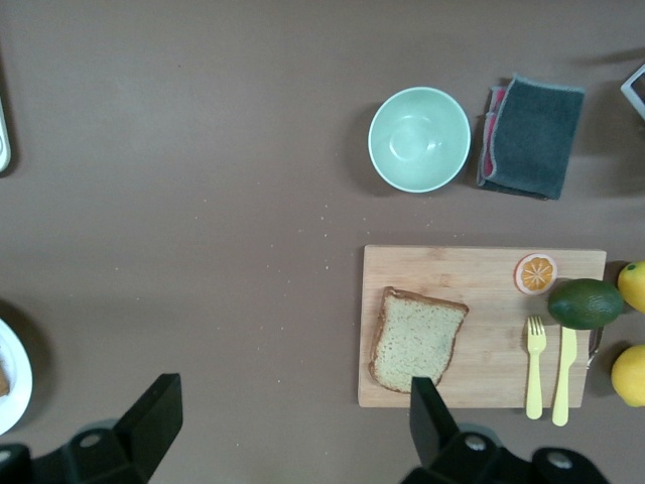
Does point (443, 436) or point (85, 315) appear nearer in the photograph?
point (443, 436)

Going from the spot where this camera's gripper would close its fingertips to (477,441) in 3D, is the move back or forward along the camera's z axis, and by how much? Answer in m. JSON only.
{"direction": "back", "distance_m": 0.061}

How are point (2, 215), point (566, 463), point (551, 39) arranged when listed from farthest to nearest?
point (2, 215), point (551, 39), point (566, 463)

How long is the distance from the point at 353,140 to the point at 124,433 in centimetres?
44.4

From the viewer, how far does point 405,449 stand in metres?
0.590

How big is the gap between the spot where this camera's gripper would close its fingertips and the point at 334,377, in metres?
0.426

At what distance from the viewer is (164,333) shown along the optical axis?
1.808 ft

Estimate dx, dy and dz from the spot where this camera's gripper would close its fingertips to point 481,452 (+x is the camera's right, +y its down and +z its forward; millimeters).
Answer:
(51, -6, -64)

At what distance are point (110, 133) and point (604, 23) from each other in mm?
638

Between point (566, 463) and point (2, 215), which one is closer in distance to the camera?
point (566, 463)

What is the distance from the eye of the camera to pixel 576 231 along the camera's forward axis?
1.733 ft

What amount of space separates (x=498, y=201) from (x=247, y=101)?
354 millimetres

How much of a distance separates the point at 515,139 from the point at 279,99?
300 millimetres

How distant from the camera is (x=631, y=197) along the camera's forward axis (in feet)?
1.706

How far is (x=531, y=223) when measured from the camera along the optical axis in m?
0.526

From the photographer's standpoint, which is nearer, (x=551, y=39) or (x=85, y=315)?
(x=551, y=39)

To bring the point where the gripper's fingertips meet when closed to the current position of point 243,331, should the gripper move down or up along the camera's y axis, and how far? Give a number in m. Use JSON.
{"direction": "down", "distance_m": 0.064}

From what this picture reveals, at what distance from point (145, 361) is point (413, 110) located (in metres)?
0.502

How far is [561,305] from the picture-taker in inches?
19.49

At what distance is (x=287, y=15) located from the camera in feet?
1.560

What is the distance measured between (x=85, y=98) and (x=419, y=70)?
1.396 feet

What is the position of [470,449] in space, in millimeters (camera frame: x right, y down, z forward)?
(38, 54, 101)

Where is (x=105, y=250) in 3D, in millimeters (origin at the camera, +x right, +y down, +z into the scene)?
(-299, 9, 528)

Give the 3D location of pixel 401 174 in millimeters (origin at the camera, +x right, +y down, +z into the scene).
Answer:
(96, -86, 491)

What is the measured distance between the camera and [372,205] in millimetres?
520

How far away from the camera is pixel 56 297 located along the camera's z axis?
0.540 meters

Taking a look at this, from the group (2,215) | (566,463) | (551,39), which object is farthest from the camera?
(2,215)
